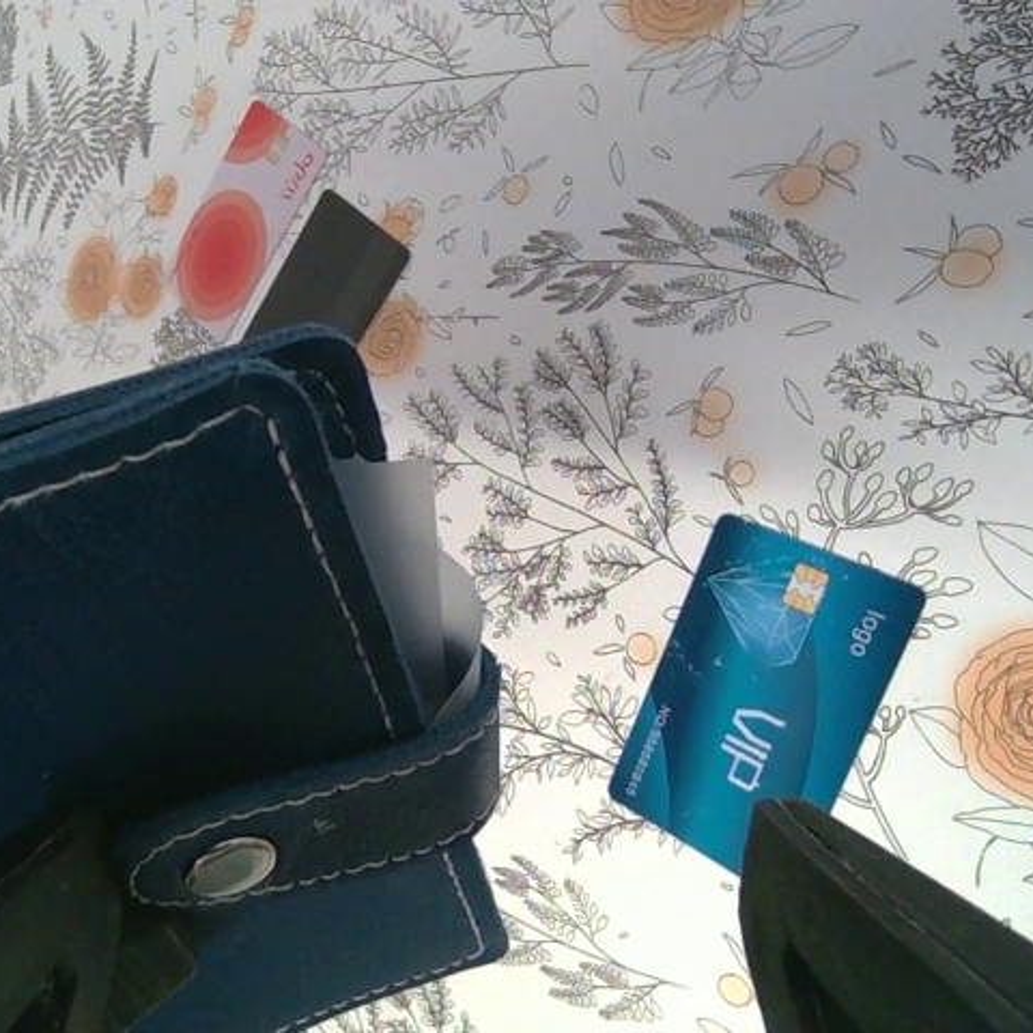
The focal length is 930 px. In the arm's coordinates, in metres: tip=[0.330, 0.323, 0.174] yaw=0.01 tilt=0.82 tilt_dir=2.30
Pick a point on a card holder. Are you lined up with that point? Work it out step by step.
Card holder: pixel (39, 612)
Where the gripper would land if it went straight down: (480, 841)
Offset right in the image ≈ -0.010 m
Offset up in the image ≈ 0.023 m
Image right, in the arm's axes = (cos(yaw), sin(yaw)) = (cos(0.01), sin(0.01)) = (1.000, 0.010)
Image up, in the arm's axes = (-sin(yaw), cos(yaw)) = (-0.010, 1.000)
Move = offset right * image right + offset up * image up = -0.010 * (1.000, 0.010) + 0.023 * (-0.010, 1.000) = (-0.010, 0.023) m
Goal = tip + move = (0.330, 0.323) + (-0.010, 0.023) = (0.320, 0.346) m
Distance to move = sqrt((-0.010)^2 + 0.023^2) = 0.025 m
Lined up (within 0.02 m)? 0.025 >= 0.02, so no
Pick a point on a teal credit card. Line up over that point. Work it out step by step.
Teal credit card: pixel (795, 618)
Where the gripper would land if it went straight down: (480, 841)
Offset right in the image ≈ -0.009 m, after correcting for the viewing angle (in raw pixels, the point is right of the landing spot)
Offset up in the image ≈ 0.028 m
Image right, in the arm's axes = (cos(yaw), sin(yaw)) = (cos(0.01), sin(0.01)) = (1.000, 0.010)
Image up, in the arm's axes = (-sin(yaw), cos(yaw)) = (-0.010, 1.000)
Move = offset right * image right + offset up * image up = -0.009 * (1.000, 0.010) + 0.028 * (-0.010, 1.000) = (-0.009, 0.028) m
Goal = tip + move = (0.330, 0.323) + (-0.009, 0.028) = (0.321, 0.351) m
Distance to move = sqrt((-0.009)^2 + 0.028^2) = 0.029 m
Lined up already (within 0.02 m)? 0.029 >= 0.02, so no
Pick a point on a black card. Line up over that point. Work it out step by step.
Black card: pixel (345, 263)
Where the gripper would land if it went straight down: (480, 841)
Offset right in the image ≈ -0.156 m
Offset up in the image ≈ 0.160 m
Image right, in the arm's axes = (cos(yaw), sin(yaw)) = (cos(0.01), sin(0.01)) = (1.000, 0.010)
Image up, in the arm's axes = (-sin(yaw), cos(yaw)) = (-0.010, 1.000)
Move = offset right * image right + offset up * image up = -0.156 * (1.000, 0.010) + 0.160 * (-0.010, 1.000) = (-0.158, 0.158) m
Goal = tip + move = (0.330, 0.323) + (-0.158, 0.158) = (0.172, 0.481) m
Distance to move = sqrt((-0.158)^2 + 0.158^2) = 0.223 m
Lined up already (within 0.02 m)? 0.223 >= 0.02, so no
